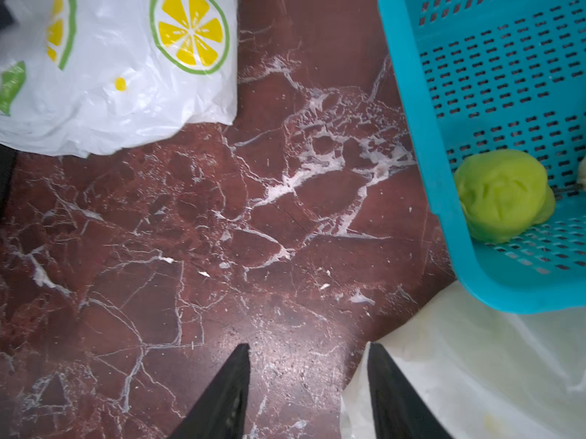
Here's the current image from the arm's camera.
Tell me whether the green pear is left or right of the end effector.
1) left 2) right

2) right

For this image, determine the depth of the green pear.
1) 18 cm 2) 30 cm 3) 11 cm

1) 18 cm

